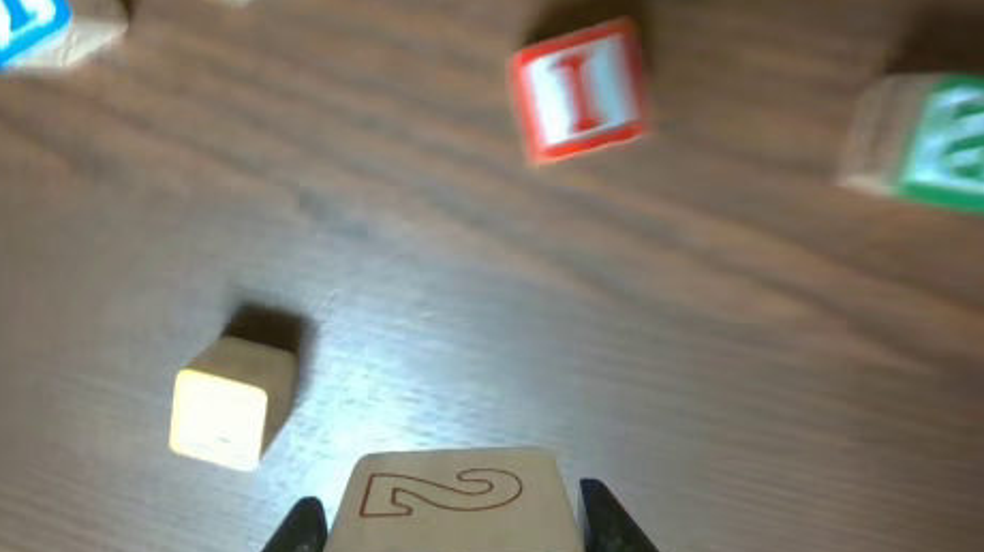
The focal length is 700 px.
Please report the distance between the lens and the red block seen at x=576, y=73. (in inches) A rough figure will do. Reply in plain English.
From the lens, the red block seen at x=576, y=73 is about 7 inches away.

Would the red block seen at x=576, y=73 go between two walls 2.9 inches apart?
yes

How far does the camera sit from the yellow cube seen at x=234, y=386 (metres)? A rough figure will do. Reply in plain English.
From where the picture was taken, the yellow cube seen at x=234, y=386 is about 0.22 metres away.

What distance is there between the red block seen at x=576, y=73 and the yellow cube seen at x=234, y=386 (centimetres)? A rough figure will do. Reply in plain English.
The estimated distance from the yellow cube seen at x=234, y=386 to the red block seen at x=576, y=73 is 14 centimetres.

